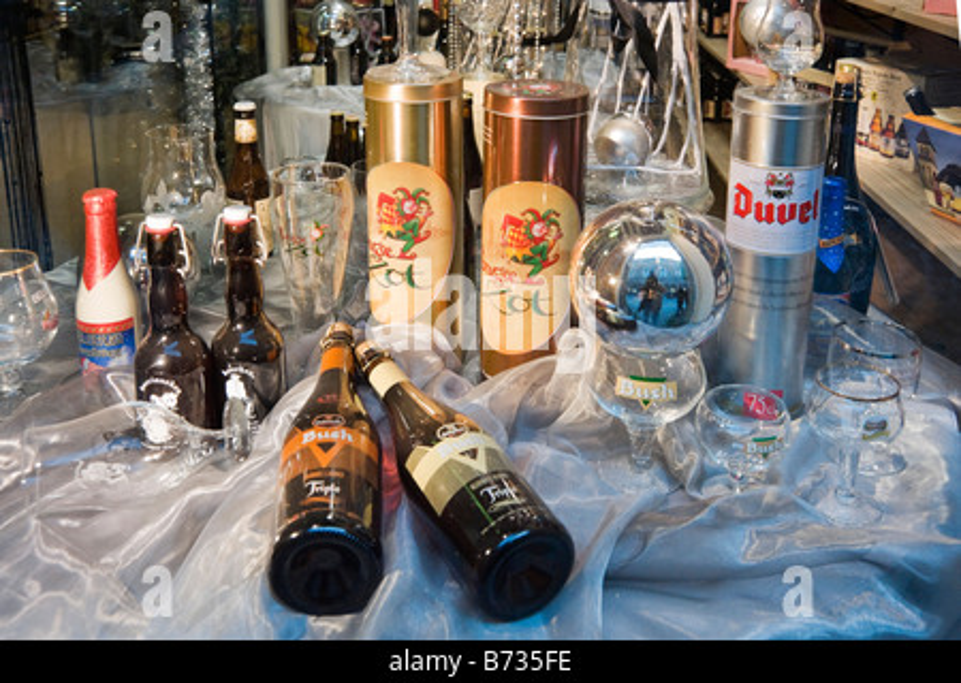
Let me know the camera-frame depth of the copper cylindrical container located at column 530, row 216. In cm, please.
That's 175.2 centimetres.

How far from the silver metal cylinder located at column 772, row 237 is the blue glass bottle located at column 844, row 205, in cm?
It comes to 29.7 centimetres.

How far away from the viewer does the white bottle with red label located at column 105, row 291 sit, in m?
The white bottle with red label located at column 105, row 291 sits about 1.809 metres away.

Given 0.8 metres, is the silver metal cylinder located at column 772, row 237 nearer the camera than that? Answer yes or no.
No

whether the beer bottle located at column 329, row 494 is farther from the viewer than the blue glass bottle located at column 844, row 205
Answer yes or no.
No

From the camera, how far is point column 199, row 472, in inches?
Maybe 66.3 inches.

